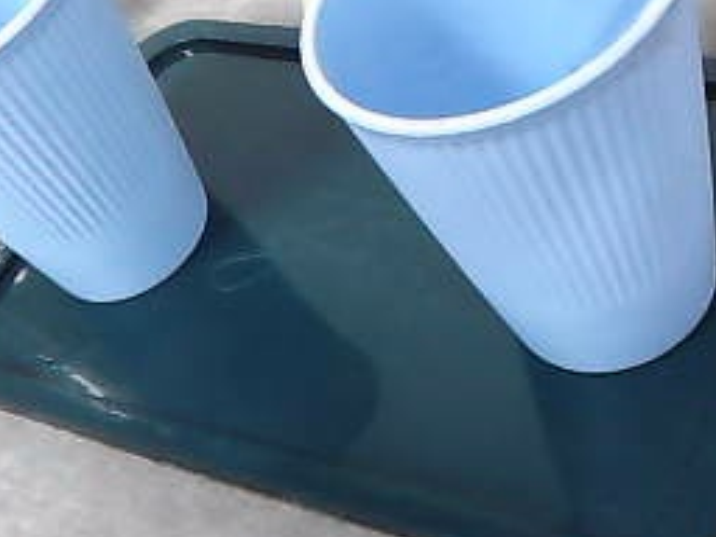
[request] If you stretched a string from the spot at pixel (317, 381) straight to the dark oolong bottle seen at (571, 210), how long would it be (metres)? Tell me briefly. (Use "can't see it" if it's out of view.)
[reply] can't see it
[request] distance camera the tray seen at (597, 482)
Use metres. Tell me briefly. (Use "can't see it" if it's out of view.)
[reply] Looks like 0.295 meters.
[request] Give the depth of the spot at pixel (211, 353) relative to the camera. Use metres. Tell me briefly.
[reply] Estimated at 0.366 meters.
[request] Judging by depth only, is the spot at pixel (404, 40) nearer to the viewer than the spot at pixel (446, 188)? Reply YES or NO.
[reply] NO
